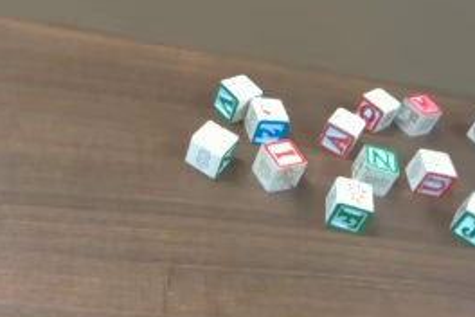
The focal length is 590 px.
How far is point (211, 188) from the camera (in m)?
0.477
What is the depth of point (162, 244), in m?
0.424
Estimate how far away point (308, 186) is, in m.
0.506
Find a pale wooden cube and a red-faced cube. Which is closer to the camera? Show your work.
Pale wooden cube: pixel (215, 141), depth ≈ 47.6 cm
Red-faced cube: pixel (342, 130), depth ≈ 53.2 cm
Compare the depths: 47.6 < 53.2
Answer: pale wooden cube
